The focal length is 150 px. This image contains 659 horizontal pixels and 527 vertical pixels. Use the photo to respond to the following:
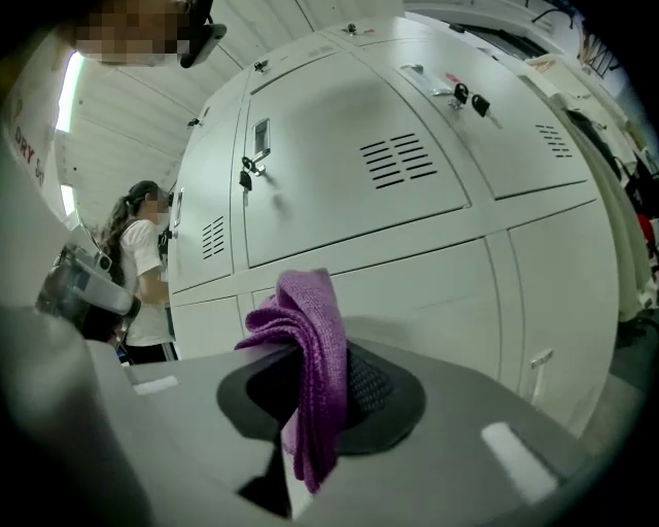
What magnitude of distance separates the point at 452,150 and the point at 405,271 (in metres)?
0.147

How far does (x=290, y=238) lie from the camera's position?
17.4 centimetres

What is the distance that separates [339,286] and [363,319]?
40mm

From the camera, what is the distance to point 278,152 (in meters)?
0.196

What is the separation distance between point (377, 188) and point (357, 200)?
0.077 feet

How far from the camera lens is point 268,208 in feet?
0.622

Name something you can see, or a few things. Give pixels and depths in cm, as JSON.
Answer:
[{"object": "locker doors", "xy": [339, 184], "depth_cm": 16.0}]

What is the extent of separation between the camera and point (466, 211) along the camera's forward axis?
0.116 metres

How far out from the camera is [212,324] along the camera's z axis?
21.3 cm

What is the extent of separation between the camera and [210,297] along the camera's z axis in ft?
0.713

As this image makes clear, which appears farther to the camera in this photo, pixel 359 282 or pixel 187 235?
pixel 187 235

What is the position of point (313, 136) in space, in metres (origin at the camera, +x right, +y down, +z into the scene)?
(-0.020, -0.171, 0.180)

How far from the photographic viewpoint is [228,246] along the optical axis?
0.210m

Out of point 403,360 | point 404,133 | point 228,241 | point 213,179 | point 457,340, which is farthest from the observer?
point 213,179

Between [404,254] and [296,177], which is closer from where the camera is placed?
[404,254]

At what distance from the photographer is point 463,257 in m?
0.115

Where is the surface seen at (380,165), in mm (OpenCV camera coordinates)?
(56, -103, 147)

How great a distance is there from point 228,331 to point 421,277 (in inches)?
10.35
